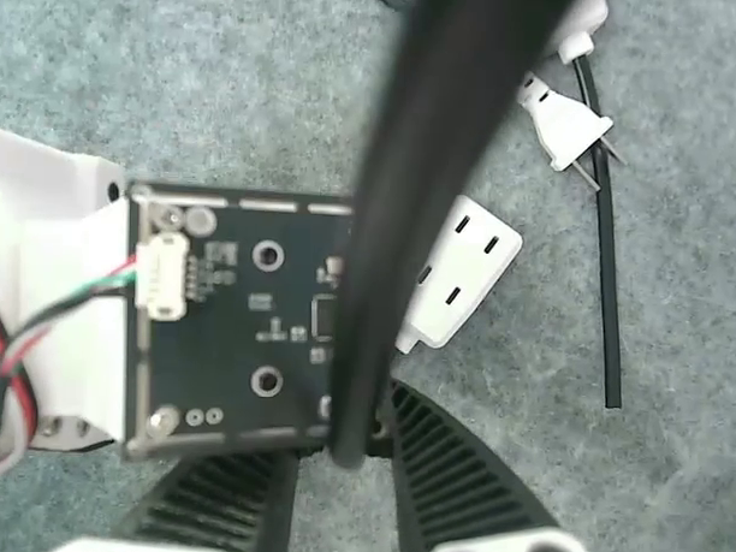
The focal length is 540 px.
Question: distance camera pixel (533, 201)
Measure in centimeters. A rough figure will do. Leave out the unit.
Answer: 21

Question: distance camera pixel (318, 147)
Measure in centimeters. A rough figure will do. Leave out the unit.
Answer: 21

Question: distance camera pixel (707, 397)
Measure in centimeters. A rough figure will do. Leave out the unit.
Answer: 20

